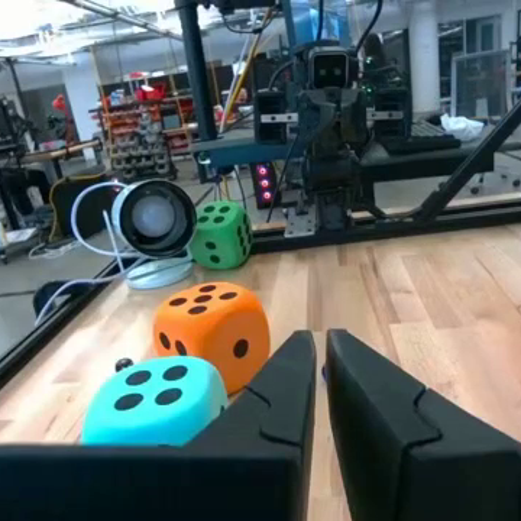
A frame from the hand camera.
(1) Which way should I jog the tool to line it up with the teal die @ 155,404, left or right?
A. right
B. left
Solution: B. left
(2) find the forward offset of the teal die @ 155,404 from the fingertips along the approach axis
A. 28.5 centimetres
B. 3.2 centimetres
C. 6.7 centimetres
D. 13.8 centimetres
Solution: D. 13.8 centimetres
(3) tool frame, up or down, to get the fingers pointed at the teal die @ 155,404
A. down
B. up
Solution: A. down
